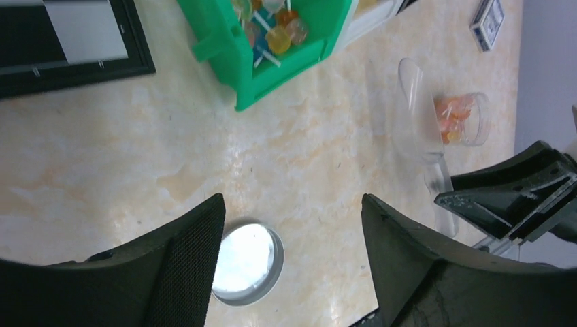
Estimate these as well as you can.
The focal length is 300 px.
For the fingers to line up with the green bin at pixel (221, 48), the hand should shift 2 in left.
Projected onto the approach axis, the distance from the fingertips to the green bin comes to 5 in.
